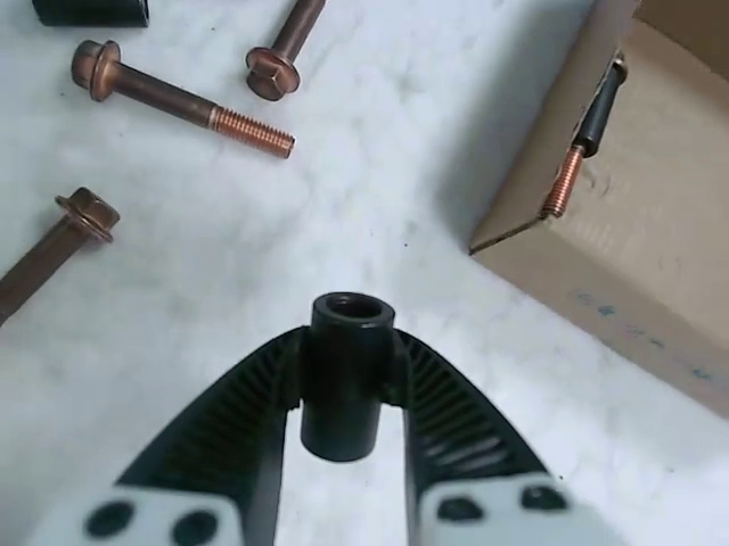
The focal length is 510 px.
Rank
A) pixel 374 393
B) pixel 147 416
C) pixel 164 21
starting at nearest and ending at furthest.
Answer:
pixel 374 393 < pixel 147 416 < pixel 164 21

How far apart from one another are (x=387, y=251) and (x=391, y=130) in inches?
1.88

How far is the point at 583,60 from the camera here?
19.2 cm

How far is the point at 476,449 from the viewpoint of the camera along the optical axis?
0.09 meters

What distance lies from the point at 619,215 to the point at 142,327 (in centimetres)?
18.1

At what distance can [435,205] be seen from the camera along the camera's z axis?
7.63 inches

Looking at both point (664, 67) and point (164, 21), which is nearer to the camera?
point (164, 21)

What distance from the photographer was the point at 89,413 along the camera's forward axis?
6.22 inches

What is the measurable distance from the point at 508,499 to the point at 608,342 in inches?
5.34

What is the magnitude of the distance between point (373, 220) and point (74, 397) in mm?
112

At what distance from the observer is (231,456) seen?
8.6cm

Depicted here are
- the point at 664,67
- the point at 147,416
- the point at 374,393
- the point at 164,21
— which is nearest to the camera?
the point at 374,393

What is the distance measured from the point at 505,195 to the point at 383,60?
0.07 metres

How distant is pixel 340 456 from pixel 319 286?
69mm

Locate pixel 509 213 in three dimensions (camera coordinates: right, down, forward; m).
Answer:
(0.044, -0.020, 0.169)

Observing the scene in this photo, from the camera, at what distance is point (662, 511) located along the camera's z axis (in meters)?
0.19

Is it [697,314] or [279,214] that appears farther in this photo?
[697,314]

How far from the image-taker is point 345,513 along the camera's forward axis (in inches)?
6.59

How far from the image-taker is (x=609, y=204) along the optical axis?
205mm

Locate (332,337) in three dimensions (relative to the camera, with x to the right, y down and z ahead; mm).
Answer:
(-10, 14, 115)

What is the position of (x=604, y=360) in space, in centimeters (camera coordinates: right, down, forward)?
(8.7, 3.3, 19.7)

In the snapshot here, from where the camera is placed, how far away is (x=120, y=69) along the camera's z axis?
0.548 ft
